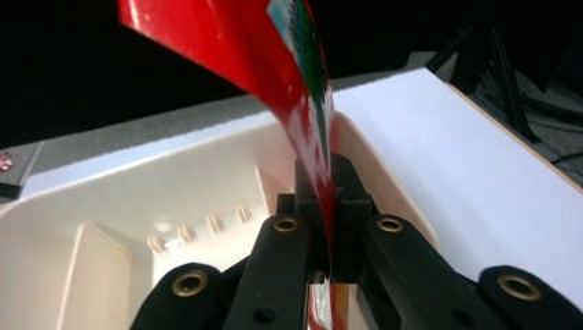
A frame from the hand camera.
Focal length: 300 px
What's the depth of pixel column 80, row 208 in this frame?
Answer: 8.0 inches
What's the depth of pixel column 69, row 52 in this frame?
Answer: 36.6 inches
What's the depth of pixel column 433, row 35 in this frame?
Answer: 48.7 inches
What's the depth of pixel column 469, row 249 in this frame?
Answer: 8.8 inches
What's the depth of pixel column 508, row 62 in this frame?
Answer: 42.5 inches
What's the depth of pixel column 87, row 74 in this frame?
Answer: 39.1 inches
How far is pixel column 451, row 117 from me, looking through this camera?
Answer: 12.7 inches
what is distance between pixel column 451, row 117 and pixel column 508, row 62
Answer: 40.5 inches
